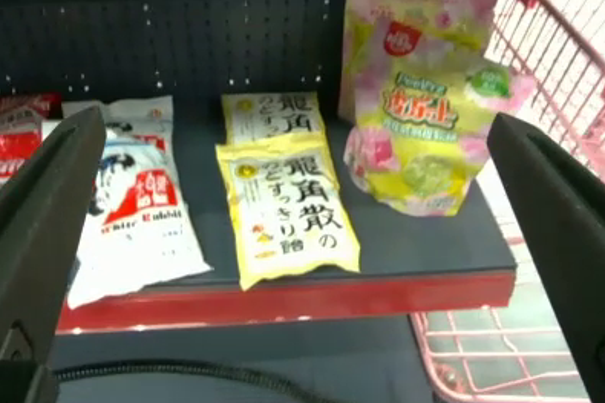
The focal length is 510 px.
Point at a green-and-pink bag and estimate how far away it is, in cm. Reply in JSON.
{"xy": [425, 95], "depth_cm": 48.3}
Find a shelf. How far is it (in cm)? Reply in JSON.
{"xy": [448, 249], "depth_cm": 52.6}
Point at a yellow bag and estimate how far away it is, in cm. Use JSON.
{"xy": [287, 203], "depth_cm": 53.1}
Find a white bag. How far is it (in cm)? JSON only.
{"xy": [134, 210], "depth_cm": 48.8}
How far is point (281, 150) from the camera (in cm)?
58.9
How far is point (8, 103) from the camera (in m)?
0.62
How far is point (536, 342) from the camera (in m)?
0.83
